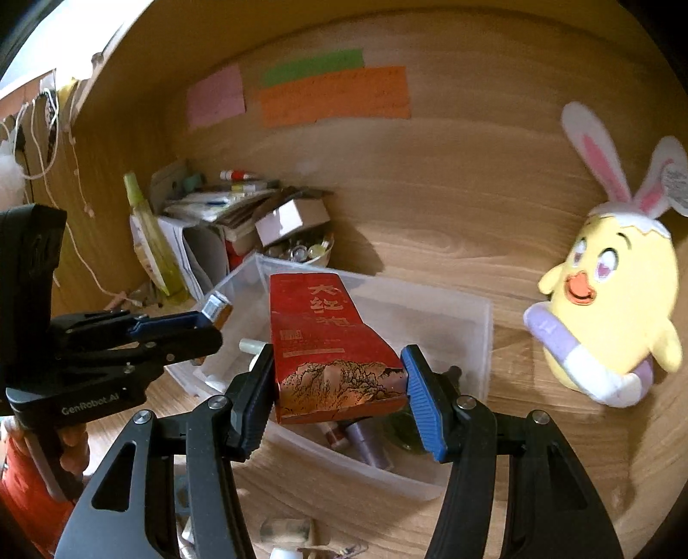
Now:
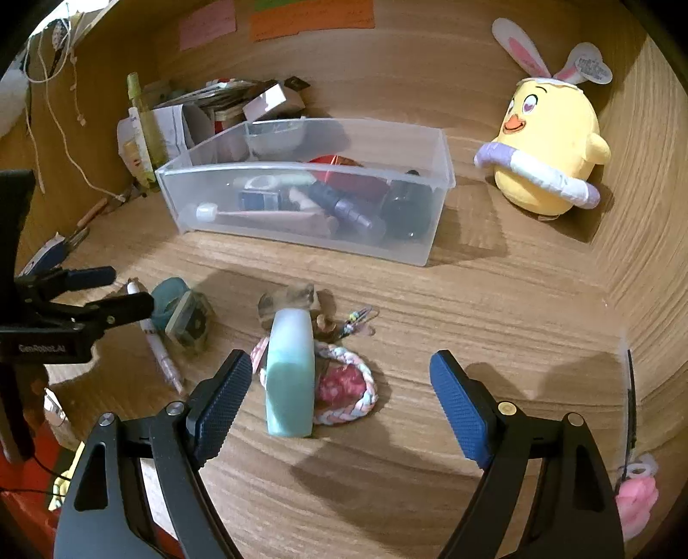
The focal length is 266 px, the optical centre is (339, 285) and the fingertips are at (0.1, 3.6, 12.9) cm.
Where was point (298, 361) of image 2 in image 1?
out of view
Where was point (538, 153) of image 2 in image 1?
[600, 346]
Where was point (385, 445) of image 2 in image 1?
out of view
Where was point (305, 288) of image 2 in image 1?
[302, 525]
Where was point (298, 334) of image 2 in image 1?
out of view
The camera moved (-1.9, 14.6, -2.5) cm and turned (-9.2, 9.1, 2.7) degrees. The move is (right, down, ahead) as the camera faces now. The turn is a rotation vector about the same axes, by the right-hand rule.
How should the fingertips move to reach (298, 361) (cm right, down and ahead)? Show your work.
In image 1: out of view, so can't triangulate
Depth ≈ 12.9 cm
Right of the camera = (x - centre x) × depth / focal length = (298 - 339) × 12.9 / 266 = -2.0 cm
Down from the camera = (y - centre y) × depth / focal length = (361 - 285) × 12.9 / 266 = 3.7 cm
Offset = (right, down, depth) - fingertips = (-2.0, 3.7, 12.9) - (0.1, 3.6, 12.9) = (-2.1, 0.1, 0.0) cm
Would the fingertips close on that exact spot? maybe
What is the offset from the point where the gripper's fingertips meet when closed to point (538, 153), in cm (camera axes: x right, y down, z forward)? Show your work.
In image 1: (600, 346)
Lens distortion: too large to triangulate
Depth ≈ 18.4 cm
Right of the camera ≈ 19.9 cm
Down from the camera ≈ -13.2 cm
Offset = (right, down, depth) - fingertips = (19.9, -13.2, 18.4) - (0.1, 3.6, 12.9) = (19.8, -16.8, 5.5) cm
Would the fingertips close on that exact spot? no
